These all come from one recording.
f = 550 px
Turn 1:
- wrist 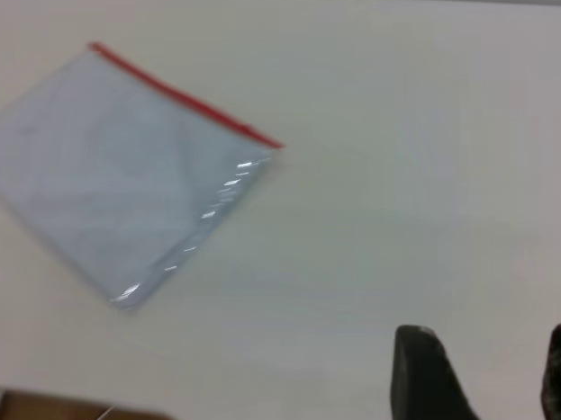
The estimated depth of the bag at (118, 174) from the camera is 0.59 m.
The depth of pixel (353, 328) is 0.49 m.
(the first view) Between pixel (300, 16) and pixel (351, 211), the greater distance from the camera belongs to pixel (300, 16).
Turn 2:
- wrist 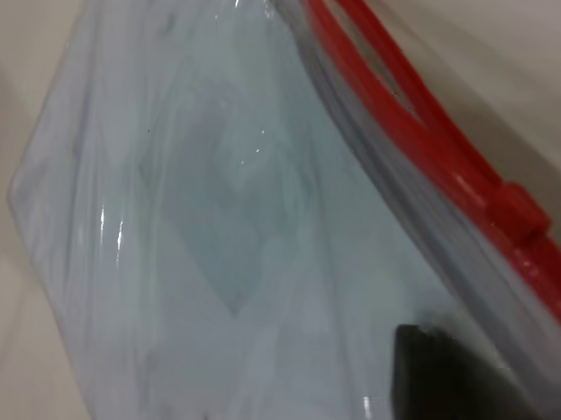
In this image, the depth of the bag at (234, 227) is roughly 0.22 m.
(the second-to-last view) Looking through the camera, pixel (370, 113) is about 0.62 m away.
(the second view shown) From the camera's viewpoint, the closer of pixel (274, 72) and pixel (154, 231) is pixel (274, 72).
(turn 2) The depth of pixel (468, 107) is 0.15 m.
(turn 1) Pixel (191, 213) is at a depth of 0.56 m.
